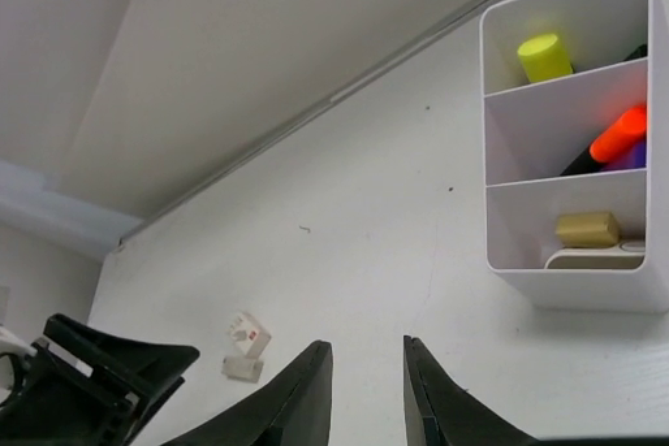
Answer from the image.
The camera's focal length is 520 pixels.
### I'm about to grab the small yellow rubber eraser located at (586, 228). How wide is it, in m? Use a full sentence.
The small yellow rubber eraser located at (586, 228) is approximately 0.021 m in width.

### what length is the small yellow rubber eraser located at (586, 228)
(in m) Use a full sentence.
The true length of the small yellow rubber eraser located at (586, 228), not its pixel size, is 0.036 m.

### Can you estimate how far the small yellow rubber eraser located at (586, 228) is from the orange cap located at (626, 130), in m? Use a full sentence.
A straight line from the orange cap located at (626, 130) to the small yellow rubber eraser located at (586, 228) would be 0.059 m long.

